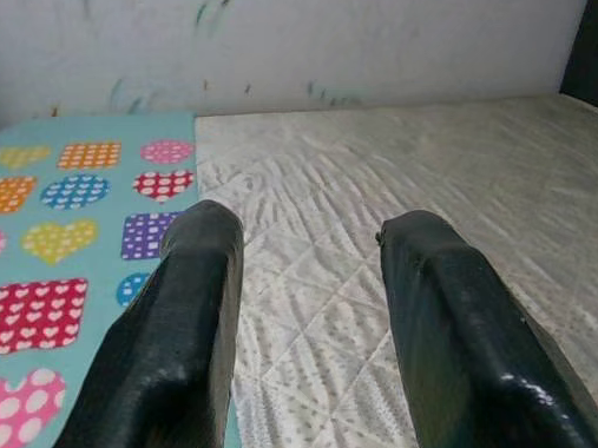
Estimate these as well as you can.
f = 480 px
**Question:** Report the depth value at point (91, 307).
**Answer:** Approximately 68.3cm.

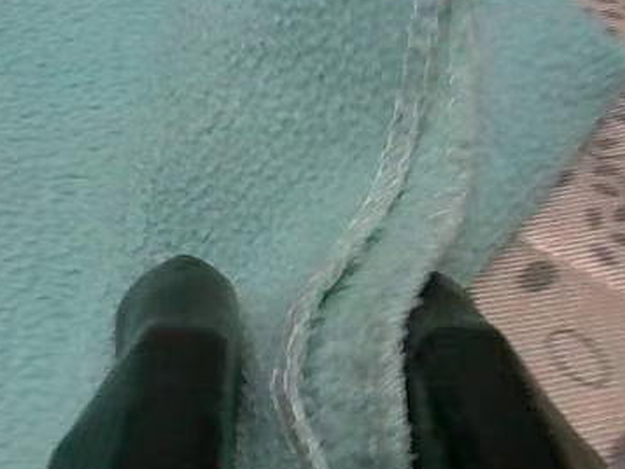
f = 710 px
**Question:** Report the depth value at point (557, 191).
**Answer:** Approximately 13.0cm.

